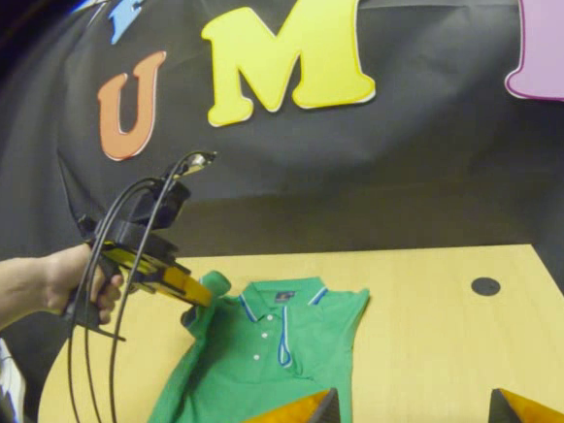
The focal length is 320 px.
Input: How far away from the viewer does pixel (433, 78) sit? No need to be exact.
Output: 16 inches
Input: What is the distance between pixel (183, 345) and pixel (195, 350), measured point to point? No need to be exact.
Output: 2 inches
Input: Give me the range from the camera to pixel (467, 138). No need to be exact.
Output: 17 inches
